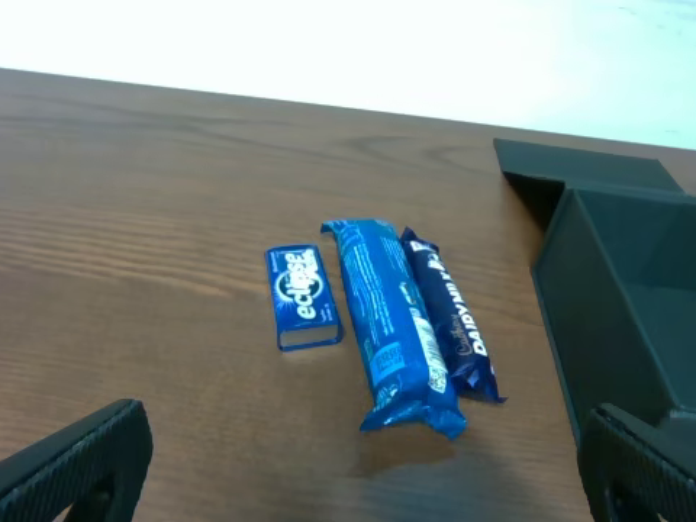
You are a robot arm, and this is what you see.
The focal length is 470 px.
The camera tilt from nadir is 50°.
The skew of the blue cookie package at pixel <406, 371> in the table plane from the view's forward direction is 14°.
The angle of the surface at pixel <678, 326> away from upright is 90°.
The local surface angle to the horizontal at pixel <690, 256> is 89°.
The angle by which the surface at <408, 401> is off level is 80°.
